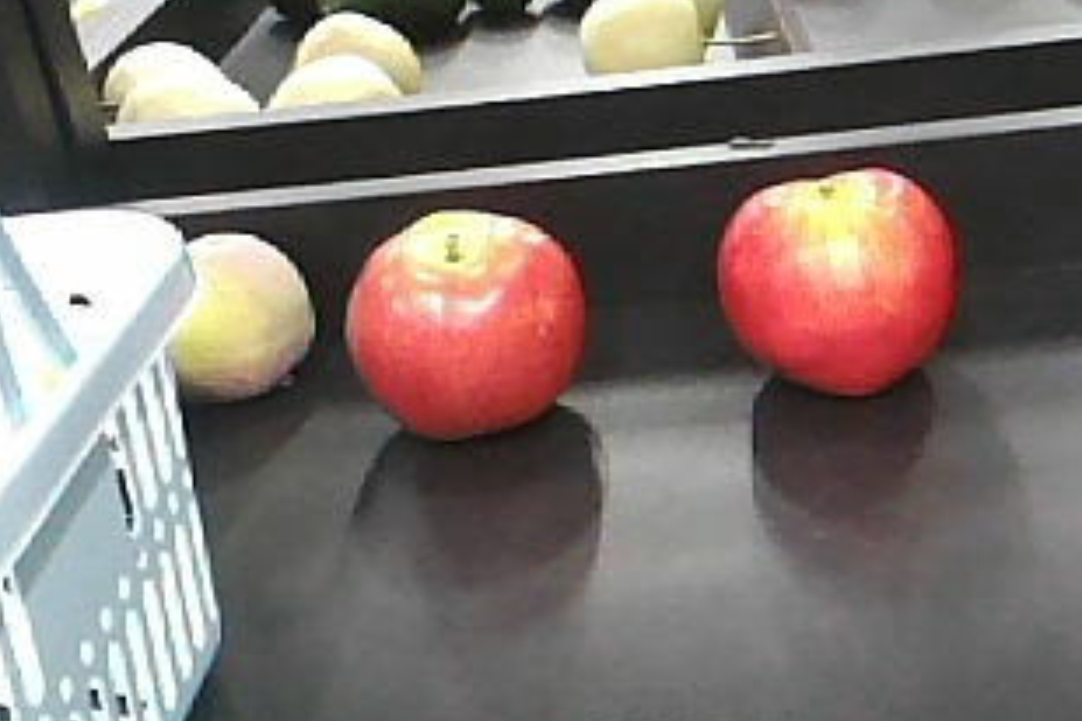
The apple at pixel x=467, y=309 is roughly 97 millimetres across.
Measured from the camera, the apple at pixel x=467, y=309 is 685 millimetres away.
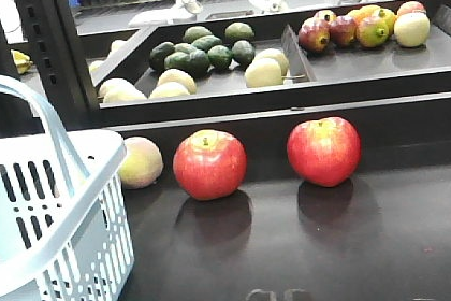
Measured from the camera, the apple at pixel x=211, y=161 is 685 millimetres away.
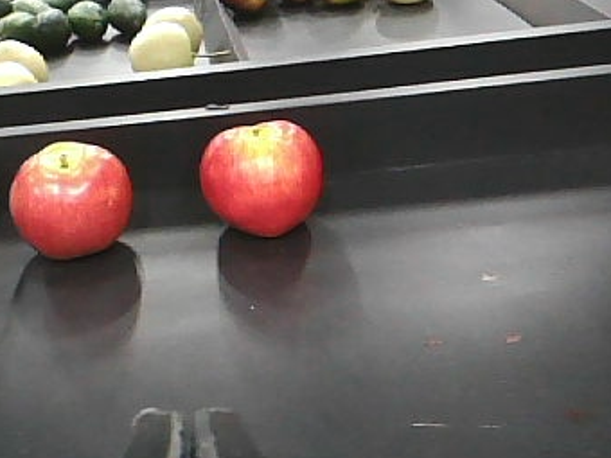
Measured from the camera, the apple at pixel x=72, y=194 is 685 millimetres away.
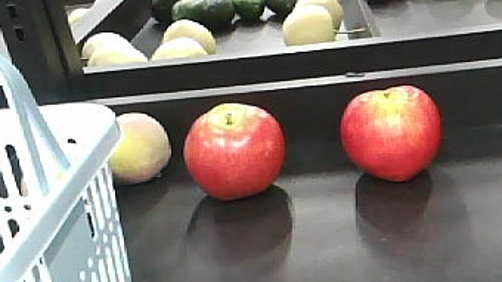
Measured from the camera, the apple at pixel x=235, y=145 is 684 millimetres away.
